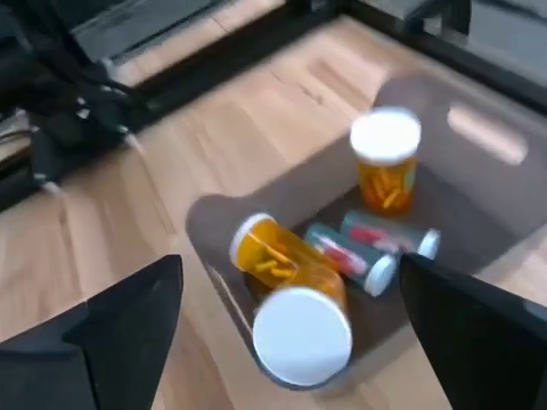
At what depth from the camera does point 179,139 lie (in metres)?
0.419

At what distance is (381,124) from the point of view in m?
0.254

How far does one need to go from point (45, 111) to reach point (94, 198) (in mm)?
108

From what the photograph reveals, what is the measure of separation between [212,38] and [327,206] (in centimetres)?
34.7

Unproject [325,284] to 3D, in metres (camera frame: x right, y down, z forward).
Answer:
(0.033, 0.050, 0.236)

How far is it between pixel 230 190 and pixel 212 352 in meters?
0.149

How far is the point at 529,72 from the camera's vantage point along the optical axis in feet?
1.046

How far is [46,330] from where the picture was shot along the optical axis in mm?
61

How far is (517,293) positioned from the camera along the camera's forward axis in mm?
238

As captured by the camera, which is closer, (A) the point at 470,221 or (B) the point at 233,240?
(B) the point at 233,240

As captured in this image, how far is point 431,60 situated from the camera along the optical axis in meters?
0.386

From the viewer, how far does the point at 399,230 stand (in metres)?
0.263

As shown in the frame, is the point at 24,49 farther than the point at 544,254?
Yes

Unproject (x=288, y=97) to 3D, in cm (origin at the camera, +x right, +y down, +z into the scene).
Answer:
(1.7, -12.0, 41.1)

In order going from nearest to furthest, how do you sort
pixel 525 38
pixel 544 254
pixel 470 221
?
pixel 544 254, pixel 470 221, pixel 525 38

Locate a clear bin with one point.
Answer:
[481, 171]

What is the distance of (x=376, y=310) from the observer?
25.4 centimetres

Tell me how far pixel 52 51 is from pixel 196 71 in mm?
163
